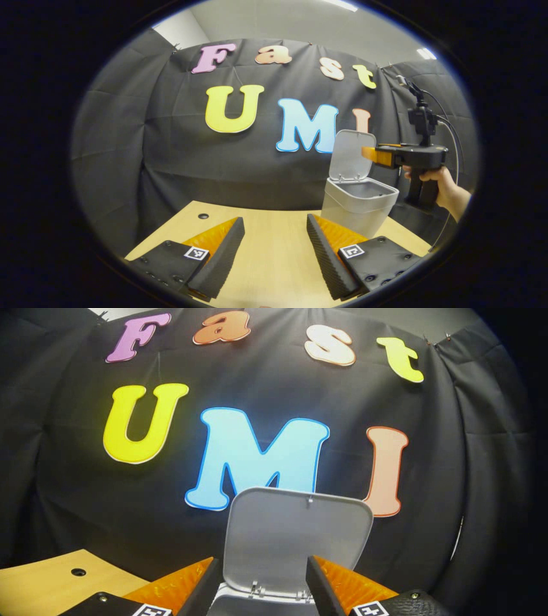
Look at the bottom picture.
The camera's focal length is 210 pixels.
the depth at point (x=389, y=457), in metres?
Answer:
around 0.506 m
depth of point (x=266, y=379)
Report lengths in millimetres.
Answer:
around 527 mm
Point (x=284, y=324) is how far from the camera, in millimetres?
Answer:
around 568 mm
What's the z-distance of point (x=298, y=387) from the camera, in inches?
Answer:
around 20.7 in
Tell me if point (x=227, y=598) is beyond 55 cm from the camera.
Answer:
no
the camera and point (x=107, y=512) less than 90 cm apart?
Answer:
yes
